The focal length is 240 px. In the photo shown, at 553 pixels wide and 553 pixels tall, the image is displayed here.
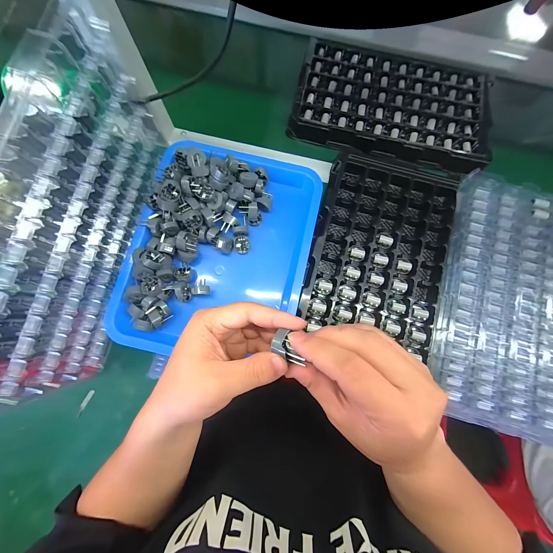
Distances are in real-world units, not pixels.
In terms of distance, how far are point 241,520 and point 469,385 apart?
0.323 meters

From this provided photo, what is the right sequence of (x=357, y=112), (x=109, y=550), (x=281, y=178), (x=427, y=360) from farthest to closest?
(x=357, y=112) → (x=281, y=178) → (x=427, y=360) → (x=109, y=550)

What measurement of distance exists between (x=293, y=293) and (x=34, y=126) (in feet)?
1.016

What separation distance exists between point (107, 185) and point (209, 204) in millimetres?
129

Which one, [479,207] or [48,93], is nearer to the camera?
[48,93]

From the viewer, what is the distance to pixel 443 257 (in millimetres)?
379

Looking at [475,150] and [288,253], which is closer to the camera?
[288,253]

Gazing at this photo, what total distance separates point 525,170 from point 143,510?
1817 millimetres

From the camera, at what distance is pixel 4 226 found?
7.48 inches

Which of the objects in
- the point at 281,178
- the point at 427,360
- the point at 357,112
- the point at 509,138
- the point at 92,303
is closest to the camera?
the point at 92,303

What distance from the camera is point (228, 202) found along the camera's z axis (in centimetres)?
38.3

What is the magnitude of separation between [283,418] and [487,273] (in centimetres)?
38.3

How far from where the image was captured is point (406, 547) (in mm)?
227

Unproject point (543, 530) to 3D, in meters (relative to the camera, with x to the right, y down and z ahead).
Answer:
(0.639, 0.609, 0.581)

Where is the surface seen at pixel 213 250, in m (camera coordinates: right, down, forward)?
(-0.102, -0.041, 0.392)

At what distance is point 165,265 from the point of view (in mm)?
359

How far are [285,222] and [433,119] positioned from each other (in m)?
0.342

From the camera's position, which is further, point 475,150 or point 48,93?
point 475,150

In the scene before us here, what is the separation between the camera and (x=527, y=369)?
0.341 metres

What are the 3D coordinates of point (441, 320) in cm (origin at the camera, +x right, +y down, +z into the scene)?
(24.2, 6.5, 35.4)

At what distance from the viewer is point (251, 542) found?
205mm

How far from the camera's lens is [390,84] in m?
0.463

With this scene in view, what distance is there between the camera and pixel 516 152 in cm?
120.6
